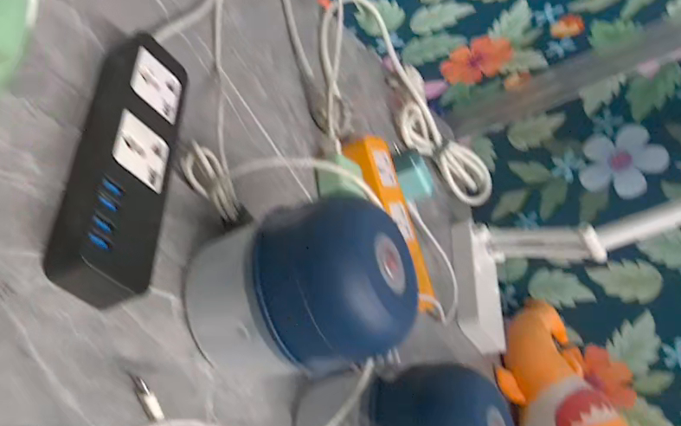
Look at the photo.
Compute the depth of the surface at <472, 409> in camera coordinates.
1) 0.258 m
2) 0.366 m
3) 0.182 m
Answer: 2
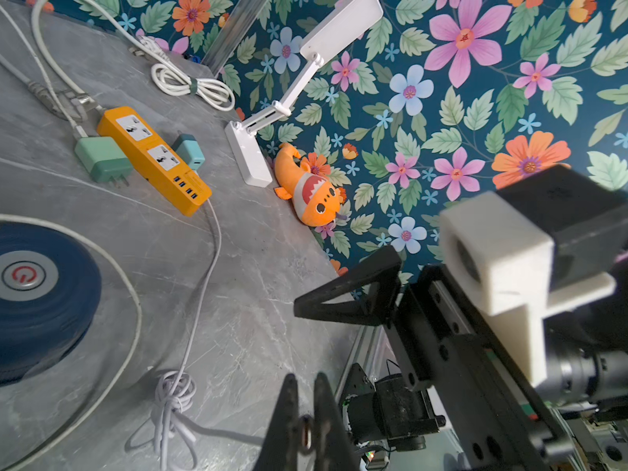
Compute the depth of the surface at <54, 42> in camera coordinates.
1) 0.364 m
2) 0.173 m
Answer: 1
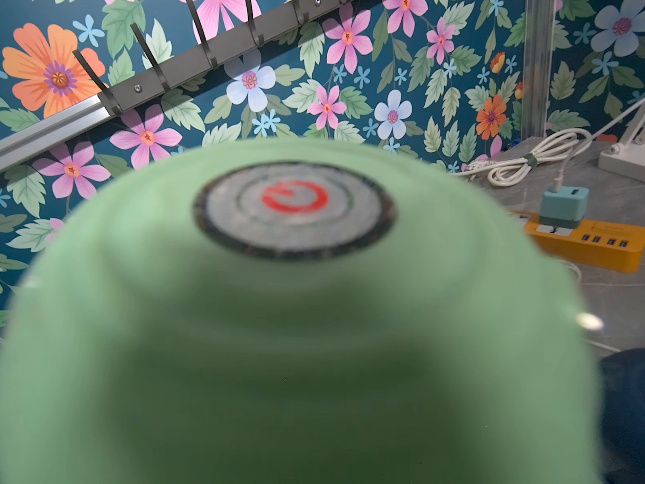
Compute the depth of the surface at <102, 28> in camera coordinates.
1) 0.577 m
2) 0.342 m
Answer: 2
